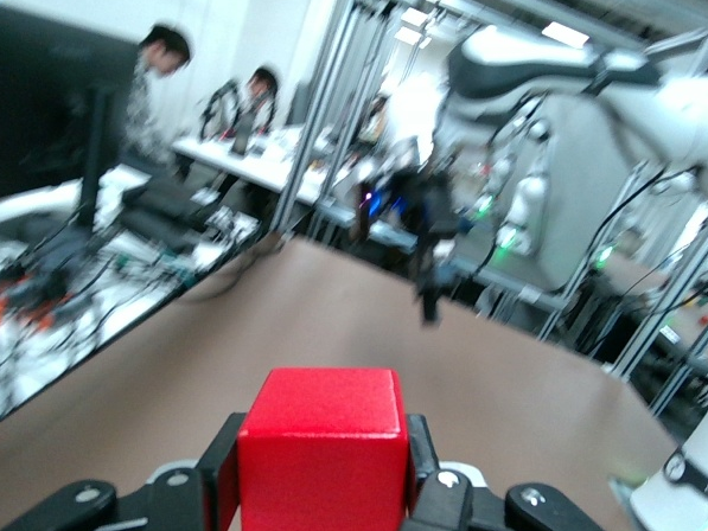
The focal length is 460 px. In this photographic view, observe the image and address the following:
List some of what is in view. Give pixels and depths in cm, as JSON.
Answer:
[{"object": "red block", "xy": [323, 461], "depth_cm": 13.1}]

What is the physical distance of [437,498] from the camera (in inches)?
4.22

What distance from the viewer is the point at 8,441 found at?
512 mm

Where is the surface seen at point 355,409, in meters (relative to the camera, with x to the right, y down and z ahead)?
(0.000, 0.045, 0.142)

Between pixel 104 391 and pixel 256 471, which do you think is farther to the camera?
pixel 104 391

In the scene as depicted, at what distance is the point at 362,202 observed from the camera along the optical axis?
2.176 feet

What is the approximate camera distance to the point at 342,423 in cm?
13.5

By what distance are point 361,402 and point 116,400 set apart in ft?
1.95

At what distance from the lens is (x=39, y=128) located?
792 millimetres

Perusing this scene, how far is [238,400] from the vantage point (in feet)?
2.32

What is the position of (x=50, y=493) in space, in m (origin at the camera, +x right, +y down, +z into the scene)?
(-0.318, 0.239, 0.478)

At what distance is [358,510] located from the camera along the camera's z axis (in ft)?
0.43

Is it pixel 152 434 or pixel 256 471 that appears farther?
pixel 152 434

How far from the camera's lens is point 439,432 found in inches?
32.36

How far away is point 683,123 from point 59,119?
974 mm

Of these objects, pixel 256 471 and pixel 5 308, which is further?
pixel 5 308

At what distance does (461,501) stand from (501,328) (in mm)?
1364

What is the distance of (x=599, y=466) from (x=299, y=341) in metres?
0.65
